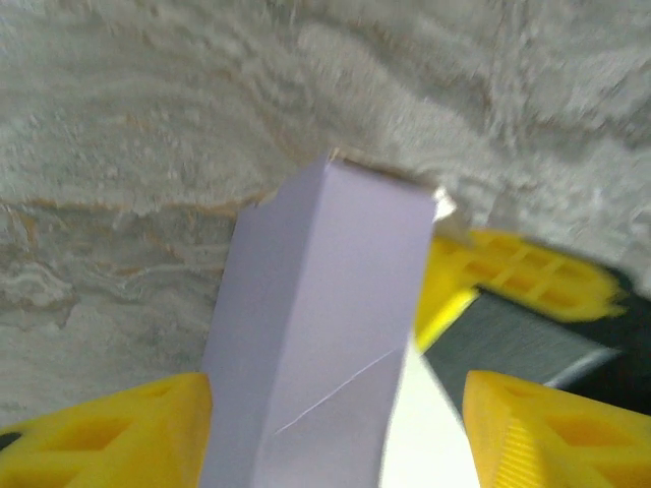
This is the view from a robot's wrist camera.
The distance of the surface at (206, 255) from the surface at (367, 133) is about 13.9 centimeters.
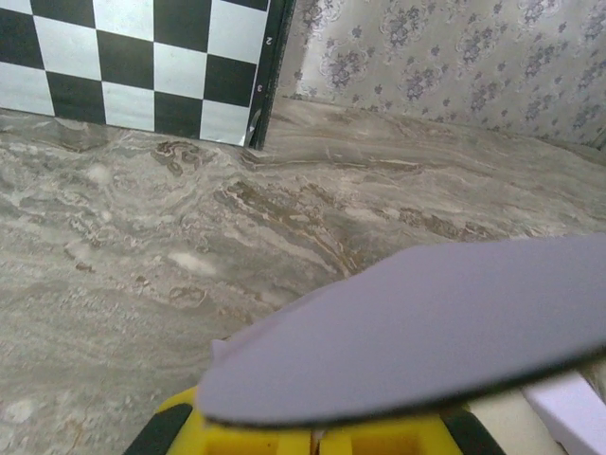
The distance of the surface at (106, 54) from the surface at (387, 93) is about 36.0 centimeters.
